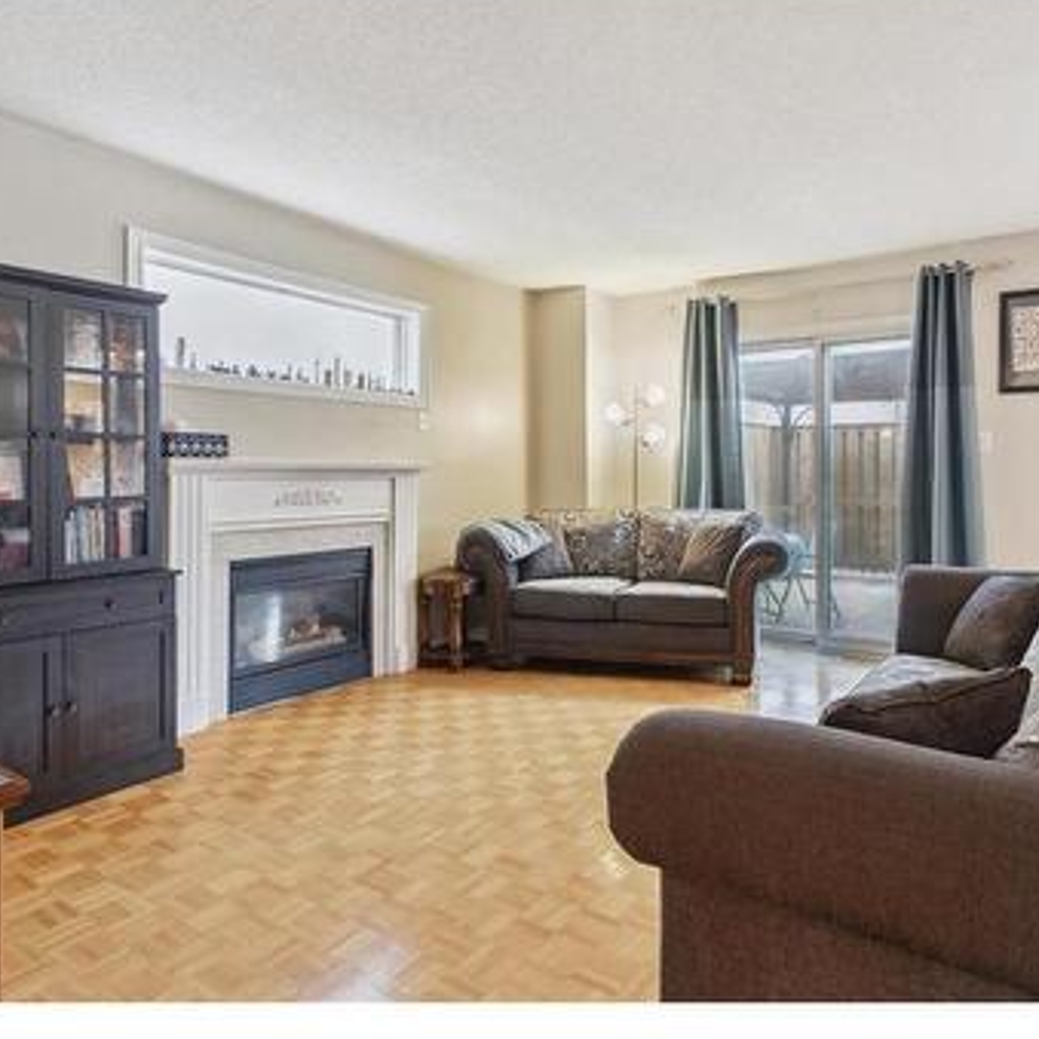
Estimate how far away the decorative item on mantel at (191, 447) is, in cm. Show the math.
Opposite edges: (161, 445), (230, 445)
True span ≈ 28.7 cm
Span in pixels = 230 - 161 = 69 px
Focal length ≈ 790 px
Distance from the camera = focal length · true span / span in pixels = 790 · 28.7 / 69 = 328.6 cm
